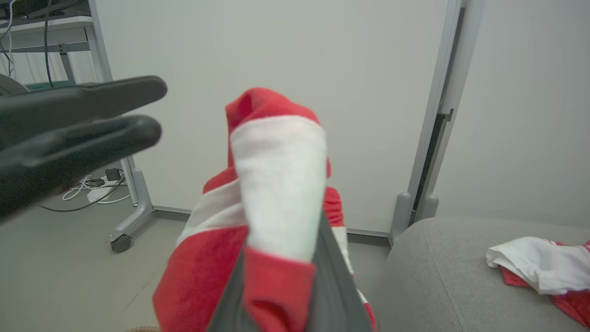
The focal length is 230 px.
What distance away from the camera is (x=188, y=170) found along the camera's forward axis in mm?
811

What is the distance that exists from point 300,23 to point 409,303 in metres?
0.629

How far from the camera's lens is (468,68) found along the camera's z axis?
1.745 ft

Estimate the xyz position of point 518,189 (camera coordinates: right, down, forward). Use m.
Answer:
(0.655, 0.070, 0.625)

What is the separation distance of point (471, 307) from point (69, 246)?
3.871 ft

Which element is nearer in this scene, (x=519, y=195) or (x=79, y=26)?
(x=519, y=195)

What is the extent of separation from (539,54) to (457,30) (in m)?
0.197

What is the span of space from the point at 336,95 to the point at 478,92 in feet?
1.160

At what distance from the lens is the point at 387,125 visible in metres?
0.626

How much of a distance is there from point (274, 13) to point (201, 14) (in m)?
0.200

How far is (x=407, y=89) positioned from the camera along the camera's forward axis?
58.0 centimetres

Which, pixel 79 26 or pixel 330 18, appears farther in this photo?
pixel 79 26

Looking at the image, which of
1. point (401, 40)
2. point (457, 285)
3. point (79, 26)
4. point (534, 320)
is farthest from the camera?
point (79, 26)

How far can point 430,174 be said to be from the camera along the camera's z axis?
0.664 meters

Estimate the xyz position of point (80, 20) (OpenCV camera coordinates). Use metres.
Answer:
(-0.673, -0.459, 0.677)

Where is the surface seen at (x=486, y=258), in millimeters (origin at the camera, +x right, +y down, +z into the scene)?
(276, 134, 309)

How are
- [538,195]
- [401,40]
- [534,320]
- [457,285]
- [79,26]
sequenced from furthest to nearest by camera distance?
[79,26]
[538,195]
[401,40]
[457,285]
[534,320]

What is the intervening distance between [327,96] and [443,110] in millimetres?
308

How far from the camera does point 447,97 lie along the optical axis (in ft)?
1.879

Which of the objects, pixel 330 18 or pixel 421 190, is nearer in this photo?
pixel 330 18

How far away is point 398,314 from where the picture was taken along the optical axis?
0.355 m

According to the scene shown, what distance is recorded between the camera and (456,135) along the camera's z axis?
1.973 feet

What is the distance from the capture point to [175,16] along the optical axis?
0.608 meters
